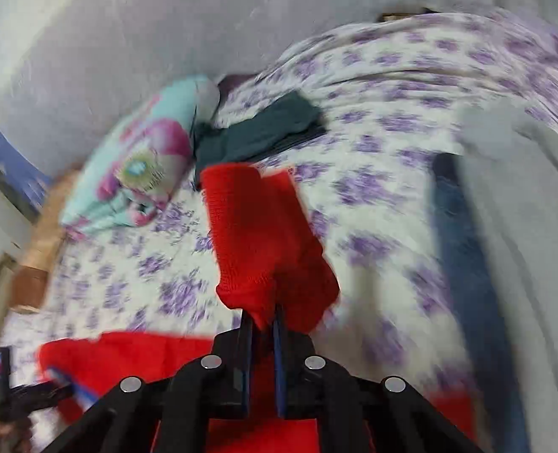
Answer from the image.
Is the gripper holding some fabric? Yes, a red cloth.
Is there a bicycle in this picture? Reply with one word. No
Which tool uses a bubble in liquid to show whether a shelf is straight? A spirit level
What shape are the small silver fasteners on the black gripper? They are round.
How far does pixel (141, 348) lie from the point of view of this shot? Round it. about 25 cm
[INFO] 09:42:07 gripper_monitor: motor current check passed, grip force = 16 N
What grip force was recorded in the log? 16 N
